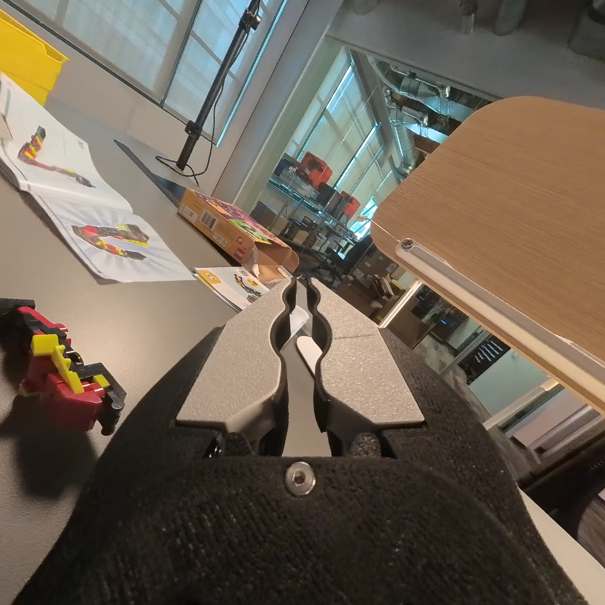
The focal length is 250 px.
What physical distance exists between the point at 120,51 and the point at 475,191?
318.2 cm

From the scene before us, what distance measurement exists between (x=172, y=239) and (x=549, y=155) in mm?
433

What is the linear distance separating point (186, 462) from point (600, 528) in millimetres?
4243

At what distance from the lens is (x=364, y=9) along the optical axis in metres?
2.539

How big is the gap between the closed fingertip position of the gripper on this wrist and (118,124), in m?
3.232

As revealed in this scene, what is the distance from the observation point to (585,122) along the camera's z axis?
250 mm

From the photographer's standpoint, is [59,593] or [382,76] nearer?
[59,593]

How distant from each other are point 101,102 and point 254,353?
10.608 feet

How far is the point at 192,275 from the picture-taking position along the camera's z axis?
11.51 inches

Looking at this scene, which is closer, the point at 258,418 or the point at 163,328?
the point at 258,418

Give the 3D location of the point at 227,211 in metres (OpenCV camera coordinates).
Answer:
(-0.129, -0.157, 0.440)

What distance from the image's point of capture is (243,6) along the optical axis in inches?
98.32

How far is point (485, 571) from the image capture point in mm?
39

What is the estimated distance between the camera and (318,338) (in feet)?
0.355

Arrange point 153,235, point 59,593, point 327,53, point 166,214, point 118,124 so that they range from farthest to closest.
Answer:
1. point 327,53
2. point 118,124
3. point 166,214
4. point 153,235
5. point 59,593

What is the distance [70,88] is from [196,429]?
3183 mm

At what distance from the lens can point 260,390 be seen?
7.2cm

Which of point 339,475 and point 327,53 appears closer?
point 339,475

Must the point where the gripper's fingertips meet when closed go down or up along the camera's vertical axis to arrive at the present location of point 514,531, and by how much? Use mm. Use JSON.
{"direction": "down", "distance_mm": 55}

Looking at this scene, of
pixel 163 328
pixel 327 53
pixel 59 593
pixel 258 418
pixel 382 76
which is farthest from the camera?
pixel 382 76

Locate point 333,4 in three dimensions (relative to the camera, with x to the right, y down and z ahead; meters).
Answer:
(0.320, -3.069, 2.615)

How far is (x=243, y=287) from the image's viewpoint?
1.120 ft

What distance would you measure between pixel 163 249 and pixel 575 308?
15.95 inches

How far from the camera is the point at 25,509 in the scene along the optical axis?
93 mm

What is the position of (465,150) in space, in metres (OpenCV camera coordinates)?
(0.189, -0.176, 0.295)

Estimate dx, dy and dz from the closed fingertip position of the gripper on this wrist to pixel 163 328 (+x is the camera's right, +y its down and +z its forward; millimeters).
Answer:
(-110, 34, 48)

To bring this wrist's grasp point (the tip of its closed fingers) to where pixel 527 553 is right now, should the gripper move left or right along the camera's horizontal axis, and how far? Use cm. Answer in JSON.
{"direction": "right", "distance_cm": 3.9}
